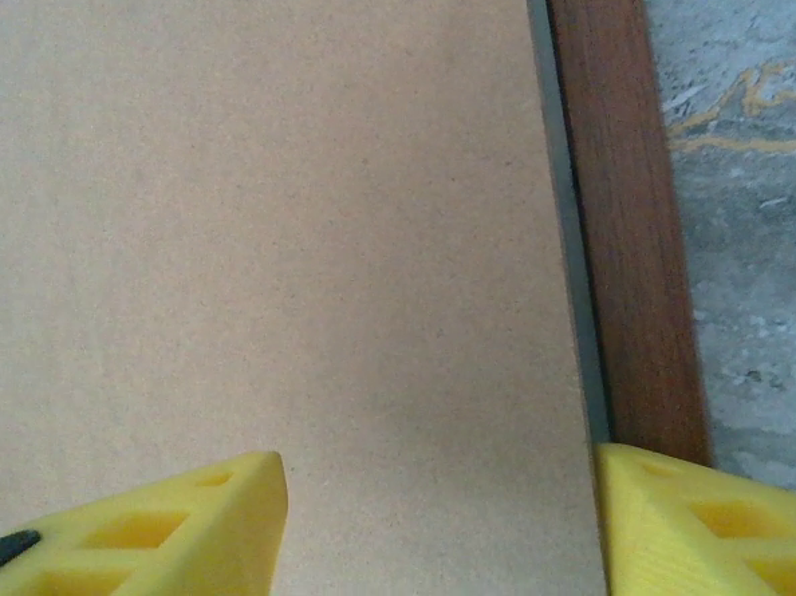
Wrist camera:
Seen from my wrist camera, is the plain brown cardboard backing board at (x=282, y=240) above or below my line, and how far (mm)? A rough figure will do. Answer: up 18 millimetres
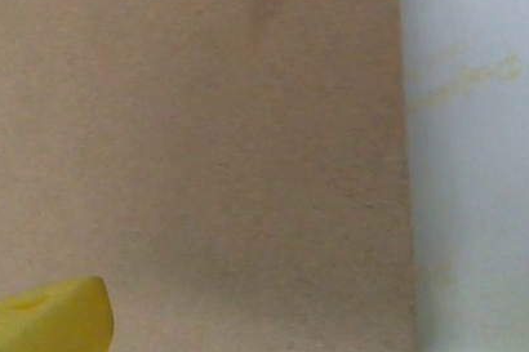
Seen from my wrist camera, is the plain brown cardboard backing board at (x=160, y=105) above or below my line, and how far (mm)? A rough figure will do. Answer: up 17 millimetres
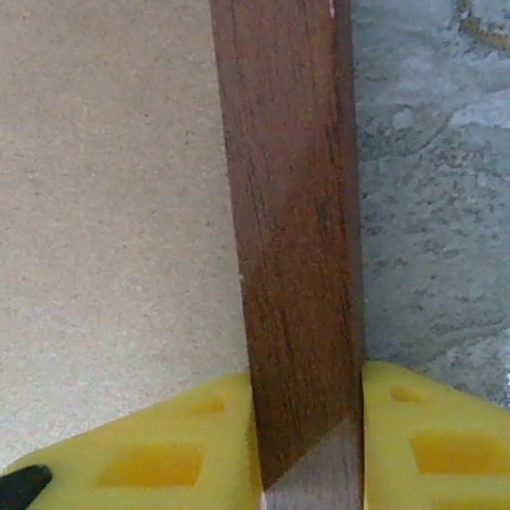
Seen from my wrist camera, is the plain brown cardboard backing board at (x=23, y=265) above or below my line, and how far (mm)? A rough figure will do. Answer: up 13 millimetres
